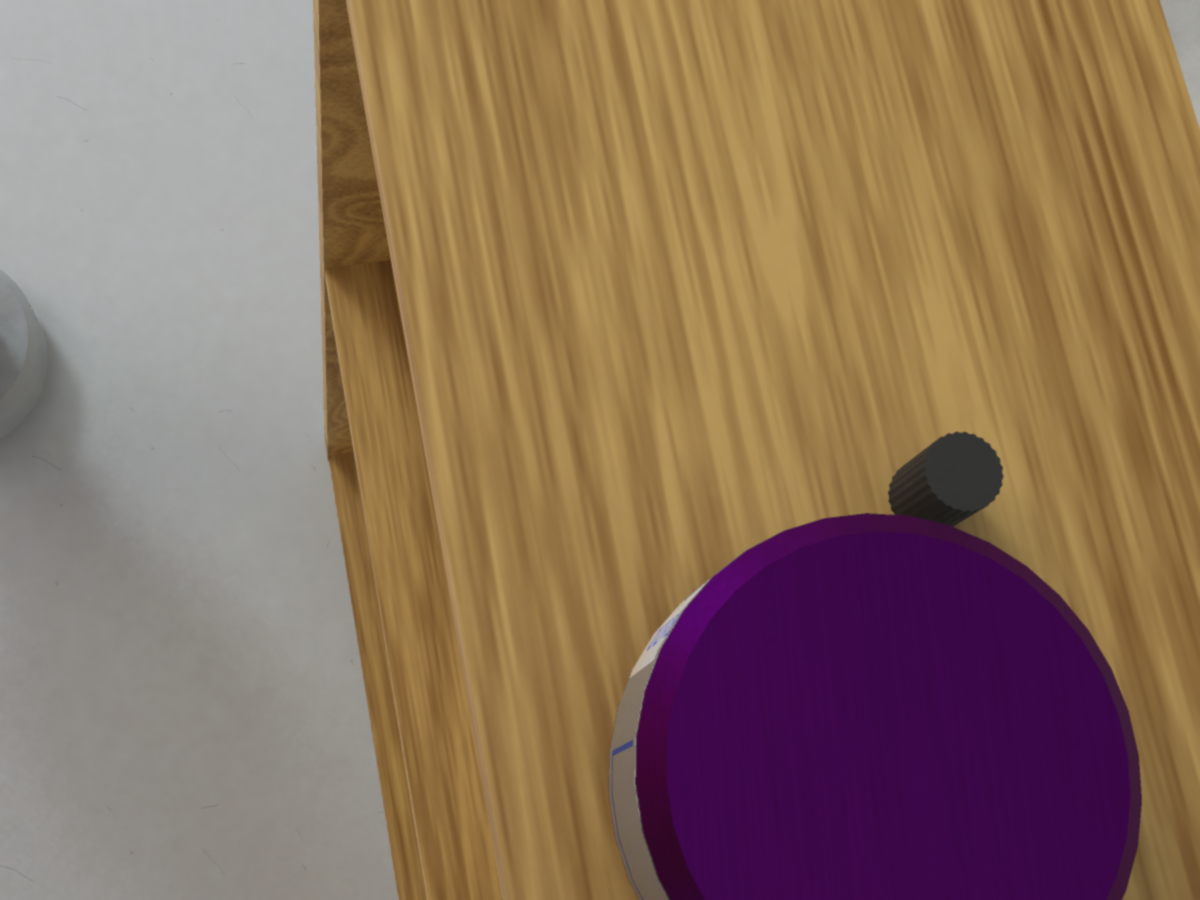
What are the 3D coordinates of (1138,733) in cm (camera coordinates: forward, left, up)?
(29.8, -10.1, -5.3)

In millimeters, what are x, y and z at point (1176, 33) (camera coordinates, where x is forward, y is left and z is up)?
(925, -335, 242)

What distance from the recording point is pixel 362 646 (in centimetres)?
77.8

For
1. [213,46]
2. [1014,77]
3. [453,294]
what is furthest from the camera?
[213,46]

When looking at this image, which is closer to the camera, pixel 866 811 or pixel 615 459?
pixel 866 811

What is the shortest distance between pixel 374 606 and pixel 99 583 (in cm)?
13.4

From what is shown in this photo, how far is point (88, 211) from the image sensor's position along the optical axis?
826 mm

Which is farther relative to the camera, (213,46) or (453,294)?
(213,46)

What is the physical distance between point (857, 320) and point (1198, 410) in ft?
0.235

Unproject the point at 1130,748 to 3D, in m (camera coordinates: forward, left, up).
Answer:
(0.262, -0.087, -0.049)

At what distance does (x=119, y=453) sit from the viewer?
0.795 m

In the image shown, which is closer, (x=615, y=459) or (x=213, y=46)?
(x=615, y=459)

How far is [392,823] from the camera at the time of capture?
2.485 ft

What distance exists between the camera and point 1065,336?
31.8 cm

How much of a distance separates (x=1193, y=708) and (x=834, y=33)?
15.2 cm

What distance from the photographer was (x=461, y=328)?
0.299 meters

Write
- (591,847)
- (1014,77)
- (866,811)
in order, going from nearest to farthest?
(866,811) < (591,847) < (1014,77)

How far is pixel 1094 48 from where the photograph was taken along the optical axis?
0.338 meters

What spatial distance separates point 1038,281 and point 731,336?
6.6 cm

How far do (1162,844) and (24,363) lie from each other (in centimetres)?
61.6

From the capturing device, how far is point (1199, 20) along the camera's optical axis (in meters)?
0.930

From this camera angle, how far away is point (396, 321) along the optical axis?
1.841 ft

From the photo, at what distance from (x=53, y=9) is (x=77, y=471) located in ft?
0.843
